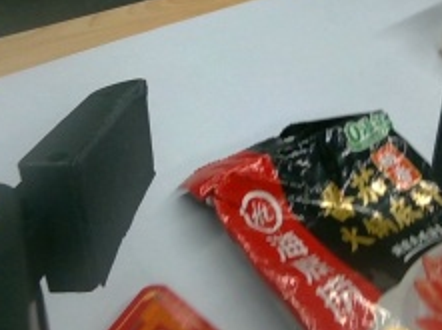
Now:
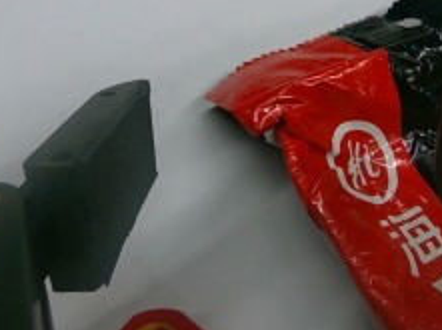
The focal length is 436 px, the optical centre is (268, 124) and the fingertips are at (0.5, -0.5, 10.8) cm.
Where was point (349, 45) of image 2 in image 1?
[254, 153]
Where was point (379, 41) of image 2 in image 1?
[270, 149]
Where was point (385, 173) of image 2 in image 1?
[274, 216]
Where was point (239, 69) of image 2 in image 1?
[195, 172]
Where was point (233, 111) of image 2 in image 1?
[190, 191]
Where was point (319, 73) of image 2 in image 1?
[235, 166]
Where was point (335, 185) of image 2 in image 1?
[244, 223]
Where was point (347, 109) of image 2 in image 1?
[251, 185]
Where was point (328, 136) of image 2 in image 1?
[240, 199]
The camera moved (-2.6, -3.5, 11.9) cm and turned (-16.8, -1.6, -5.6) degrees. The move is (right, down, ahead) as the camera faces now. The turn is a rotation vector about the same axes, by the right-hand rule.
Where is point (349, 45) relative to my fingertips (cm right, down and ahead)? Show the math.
Match in image 1: (254, 153)
Lens distortion: small
With the camera's turn undone = (254, 153) rotated by (16.8, 1.6, 5.6) degrees = (270, 23)
Shift in x = 270 - 349 = -79 px
Pixels from centre = 270 - 268 = 2 px
Depth = (focal length · move right - pixels from centre · move ahead) / shift = (436 · (-2.6) - 2 · 11.9) / (-79) = (-1133.6 - 23.8) / (-79) = -1157.4 / (-79) = 14.7 cm
Right of the camera = (x - centre x) · depth / focal length = (349 - 268) · 14.7 / 436 = 2.7 cm
Down from the camera = (y - centre y) · depth / focal length = (45 - 124) · 14.7 / 436 = -2.7 cm
From the fingertips = (right, down, depth) - fingertips = (2.7, -2.7, 14.7) - (0.5, -0.5, 10.8) = (2.2, -2.2, 3.9) cm
Between the fingers? no
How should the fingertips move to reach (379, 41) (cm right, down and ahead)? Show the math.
Match in image 1: (270, 149)
Lens distortion: small
With the camera's turn undone = (270, 149) rotated by (16.8, 1.6, 5.6) degrees = (286, 20)
Shift in x = 286 - 379 = -93 px
Pixels from centre = 286 - 268 = 18 px
Depth = (focal length · move right - pixels from centre · move ahead) / shift = (436 · (-2.6) - 18 · 11.9) / (-93) = (-1133.6 - 214.2) / (-93) = -1347.8 / (-93) = 14.5 cm
Right of the camera = (x - centre x) · depth / focal length = (379 - 268) · 14.5 / 436 = 3.7 cm
Down from the camera = (y - centre y) · depth / focal length = (41 - 124) · 14.5 / 436 = -2.8 cm
From the fingertips = (right, down, depth) - fingertips = (3.7, -2.8, 14.5) - (0.5, -0.5, 10.8) = (3.2, -2.3, 3.7) cm
Between the fingers? no
